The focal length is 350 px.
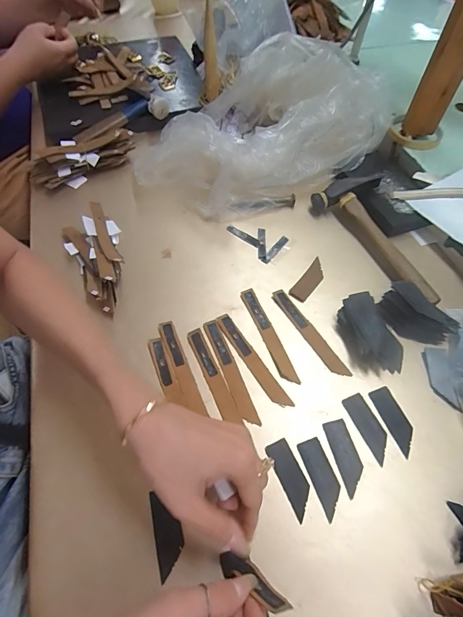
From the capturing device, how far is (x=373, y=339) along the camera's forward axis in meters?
0.36

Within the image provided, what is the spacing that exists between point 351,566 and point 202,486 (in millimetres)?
145

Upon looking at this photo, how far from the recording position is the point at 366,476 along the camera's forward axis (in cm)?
32.2

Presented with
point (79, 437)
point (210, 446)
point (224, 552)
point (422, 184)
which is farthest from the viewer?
point (422, 184)

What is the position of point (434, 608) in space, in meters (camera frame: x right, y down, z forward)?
(0.155, 0.230, 0.272)

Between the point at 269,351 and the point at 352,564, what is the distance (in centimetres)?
19.8

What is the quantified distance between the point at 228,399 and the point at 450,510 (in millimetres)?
216

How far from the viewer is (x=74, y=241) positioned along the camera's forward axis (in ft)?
1.51

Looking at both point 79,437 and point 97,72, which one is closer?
point 79,437

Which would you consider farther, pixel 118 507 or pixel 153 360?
pixel 153 360

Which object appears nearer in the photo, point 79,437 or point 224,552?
point 224,552

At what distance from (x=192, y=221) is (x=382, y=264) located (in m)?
0.26

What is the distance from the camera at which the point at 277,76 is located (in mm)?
529

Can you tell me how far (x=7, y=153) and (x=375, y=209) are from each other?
677 millimetres

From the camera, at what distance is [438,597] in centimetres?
26.9

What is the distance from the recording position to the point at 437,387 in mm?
367

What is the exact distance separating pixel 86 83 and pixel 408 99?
22.86 inches

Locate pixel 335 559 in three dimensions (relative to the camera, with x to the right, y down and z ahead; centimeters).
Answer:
(8.4, 20.4, 28.7)

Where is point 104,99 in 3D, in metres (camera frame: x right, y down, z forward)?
(-0.222, -0.365, 0.619)

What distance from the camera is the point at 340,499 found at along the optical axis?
1.020 ft

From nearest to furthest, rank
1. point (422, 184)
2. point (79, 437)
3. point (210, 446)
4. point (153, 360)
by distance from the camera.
point (210, 446)
point (79, 437)
point (153, 360)
point (422, 184)

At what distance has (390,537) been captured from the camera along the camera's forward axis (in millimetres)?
295

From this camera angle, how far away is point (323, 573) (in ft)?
0.93
